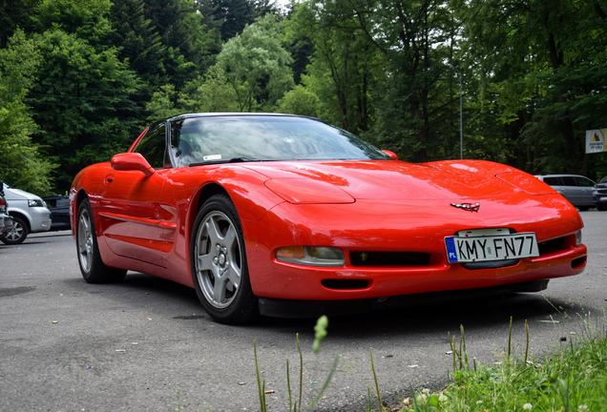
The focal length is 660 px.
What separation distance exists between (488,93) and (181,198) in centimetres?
2488

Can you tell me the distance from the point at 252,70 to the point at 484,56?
31460mm

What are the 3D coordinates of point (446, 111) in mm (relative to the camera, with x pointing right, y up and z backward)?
(7572, 5040, -35250)

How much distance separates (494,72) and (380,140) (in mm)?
8385

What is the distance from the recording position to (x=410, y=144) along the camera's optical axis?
1310 inches

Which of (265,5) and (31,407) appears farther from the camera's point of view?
(265,5)

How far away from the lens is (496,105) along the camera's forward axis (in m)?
36.8

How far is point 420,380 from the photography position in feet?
7.97

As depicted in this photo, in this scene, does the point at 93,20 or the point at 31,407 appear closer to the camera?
the point at 31,407

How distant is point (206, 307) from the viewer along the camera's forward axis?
12.3ft

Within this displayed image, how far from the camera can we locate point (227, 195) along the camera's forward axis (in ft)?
12.1

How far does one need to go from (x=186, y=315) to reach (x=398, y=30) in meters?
30.0

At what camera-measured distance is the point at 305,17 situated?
36.6m

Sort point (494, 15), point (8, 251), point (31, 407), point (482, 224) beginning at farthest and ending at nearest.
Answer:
point (494, 15)
point (8, 251)
point (482, 224)
point (31, 407)

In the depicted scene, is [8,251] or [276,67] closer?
[8,251]

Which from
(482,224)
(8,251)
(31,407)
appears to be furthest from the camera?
(8,251)

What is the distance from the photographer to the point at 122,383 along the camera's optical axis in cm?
250

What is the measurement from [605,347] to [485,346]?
619 millimetres

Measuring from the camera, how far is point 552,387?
6.48 ft

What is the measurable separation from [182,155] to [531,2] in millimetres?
24590

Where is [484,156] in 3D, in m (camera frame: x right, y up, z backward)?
(9.87, 2.68, -36.25)

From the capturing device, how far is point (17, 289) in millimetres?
5535

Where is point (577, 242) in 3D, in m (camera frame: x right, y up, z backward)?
(1.55, -0.21, -3.75)
